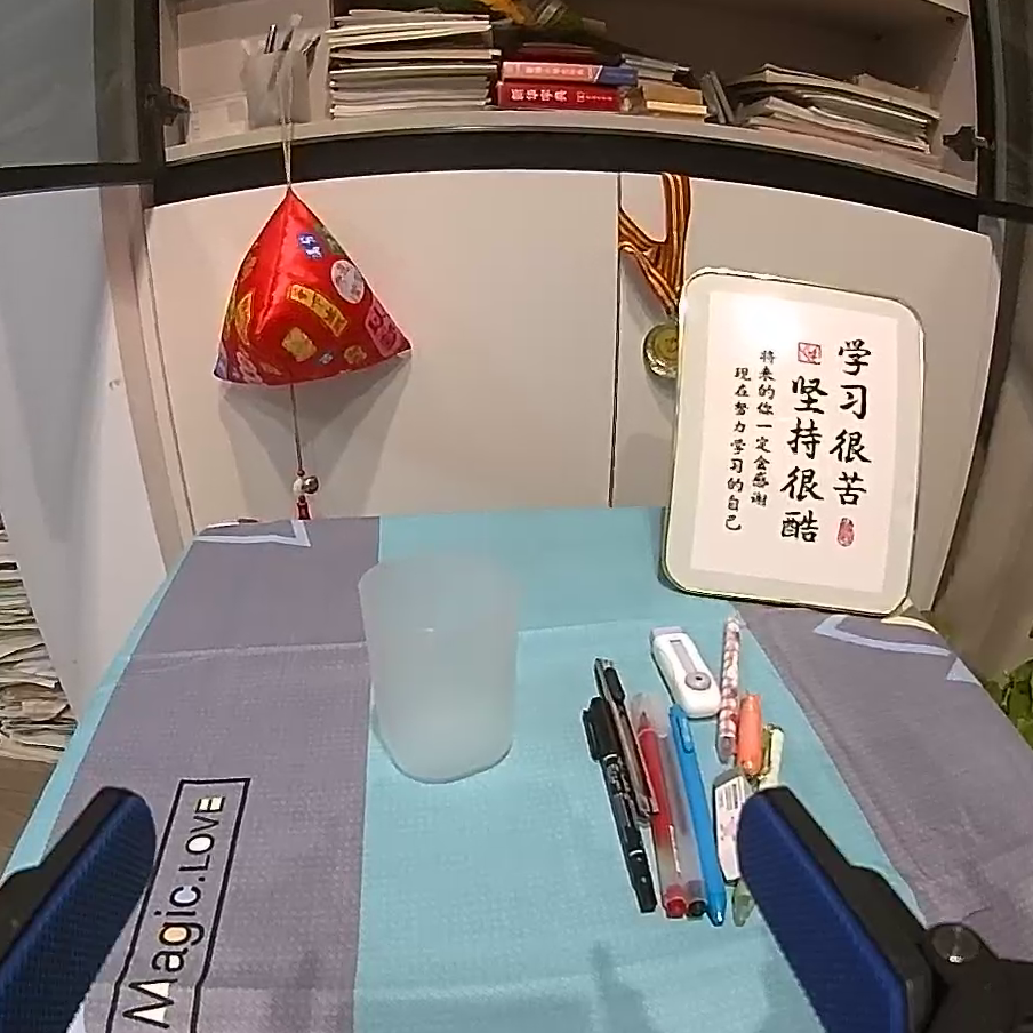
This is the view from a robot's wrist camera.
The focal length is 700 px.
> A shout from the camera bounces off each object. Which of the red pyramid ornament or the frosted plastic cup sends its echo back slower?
the red pyramid ornament
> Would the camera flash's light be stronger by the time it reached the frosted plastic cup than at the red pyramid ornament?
yes
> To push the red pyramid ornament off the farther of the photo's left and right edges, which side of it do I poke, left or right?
left
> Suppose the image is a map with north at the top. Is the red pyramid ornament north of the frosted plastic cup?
yes
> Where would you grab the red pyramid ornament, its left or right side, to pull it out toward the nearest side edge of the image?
left
